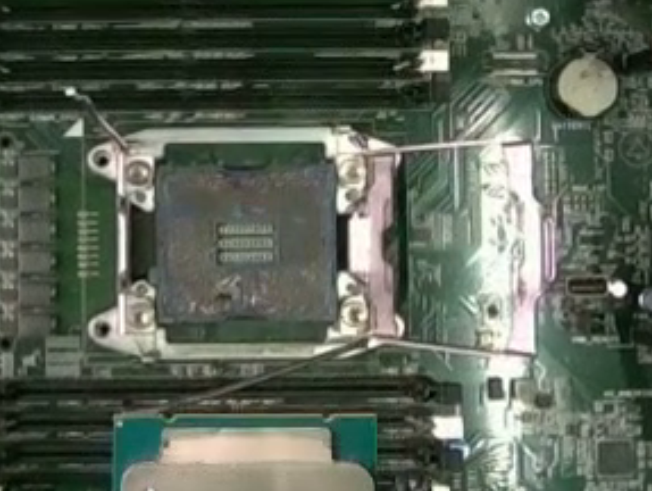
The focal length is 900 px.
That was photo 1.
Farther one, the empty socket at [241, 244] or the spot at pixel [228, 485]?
The empty socket at [241, 244]
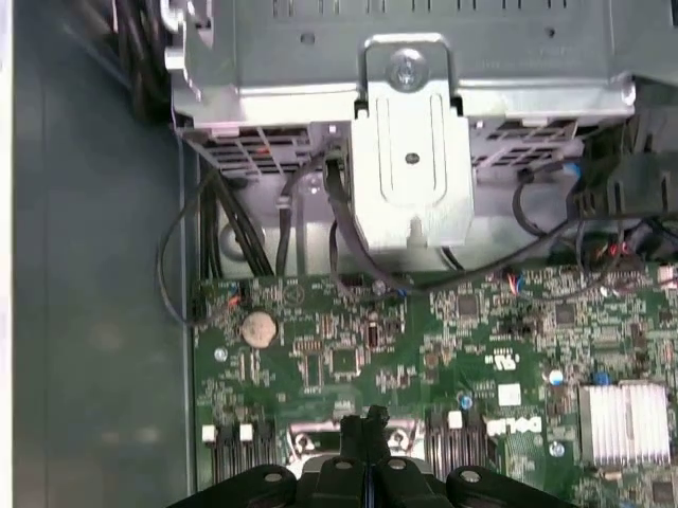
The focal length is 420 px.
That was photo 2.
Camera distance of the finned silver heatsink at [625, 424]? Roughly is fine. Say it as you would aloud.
Twenty-four centimetres
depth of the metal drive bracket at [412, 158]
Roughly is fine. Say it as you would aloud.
Seventeen centimetres
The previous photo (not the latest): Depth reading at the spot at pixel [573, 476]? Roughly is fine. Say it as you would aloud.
Thirty-two centimetres
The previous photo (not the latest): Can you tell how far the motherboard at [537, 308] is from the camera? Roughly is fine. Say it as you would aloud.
Thirty-one centimetres
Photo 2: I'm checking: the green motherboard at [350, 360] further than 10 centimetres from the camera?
Yes
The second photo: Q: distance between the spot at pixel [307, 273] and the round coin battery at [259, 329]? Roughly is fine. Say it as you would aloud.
Five centimetres
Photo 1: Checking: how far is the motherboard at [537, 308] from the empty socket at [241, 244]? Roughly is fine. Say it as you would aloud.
Ten centimetres
